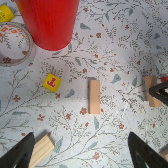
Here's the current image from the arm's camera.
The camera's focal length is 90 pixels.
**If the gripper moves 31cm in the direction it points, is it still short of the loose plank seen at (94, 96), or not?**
nope

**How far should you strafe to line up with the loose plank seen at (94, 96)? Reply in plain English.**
Laterally, the loose plank seen at (94, 96) lies away from the gripper tips by 3.3cm to the right.

